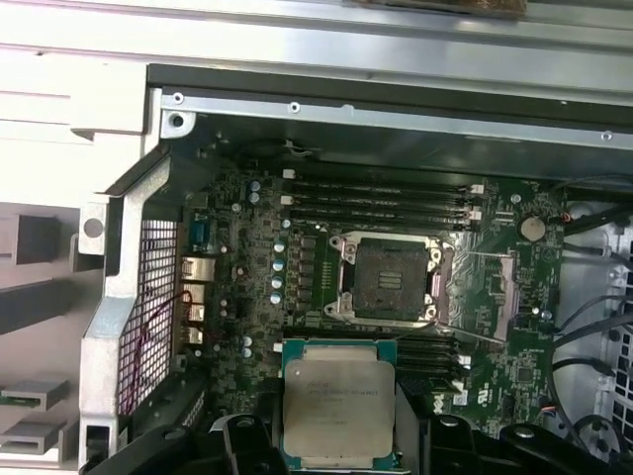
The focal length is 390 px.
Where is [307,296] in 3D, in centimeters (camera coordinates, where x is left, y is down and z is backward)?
(0.6, 4.3, -31.8)

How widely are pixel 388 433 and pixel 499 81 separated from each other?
0.321 meters

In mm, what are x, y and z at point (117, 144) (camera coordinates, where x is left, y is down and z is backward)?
(86, -43, -169)

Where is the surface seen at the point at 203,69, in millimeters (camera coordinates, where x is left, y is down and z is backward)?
(48, -74, -166)

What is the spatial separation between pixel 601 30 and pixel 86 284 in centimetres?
50.2

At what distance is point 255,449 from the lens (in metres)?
0.094

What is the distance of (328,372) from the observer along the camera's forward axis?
152 millimetres

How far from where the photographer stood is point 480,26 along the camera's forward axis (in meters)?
0.343

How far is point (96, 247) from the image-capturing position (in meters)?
0.183

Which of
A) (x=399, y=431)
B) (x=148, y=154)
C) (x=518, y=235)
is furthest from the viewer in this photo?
(x=518, y=235)

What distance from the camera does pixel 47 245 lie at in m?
0.320

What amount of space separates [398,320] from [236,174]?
17.8 centimetres

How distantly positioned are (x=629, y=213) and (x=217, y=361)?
1.211 ft

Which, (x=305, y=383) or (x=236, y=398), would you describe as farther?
(x=236, y=398)

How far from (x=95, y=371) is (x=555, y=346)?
0.319 metres

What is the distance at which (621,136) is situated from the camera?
172 millimetres

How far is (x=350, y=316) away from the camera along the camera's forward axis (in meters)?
0.323

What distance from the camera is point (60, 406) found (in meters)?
0.333

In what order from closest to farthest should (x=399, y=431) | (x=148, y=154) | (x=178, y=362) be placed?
(x=399, y=431), (x=148, y=154), (x=178, y=362)

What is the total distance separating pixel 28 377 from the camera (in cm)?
33.2

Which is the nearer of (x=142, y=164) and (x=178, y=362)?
(x=142, y=164)

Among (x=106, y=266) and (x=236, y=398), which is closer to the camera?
(x=106, y=266)

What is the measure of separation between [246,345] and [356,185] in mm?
157
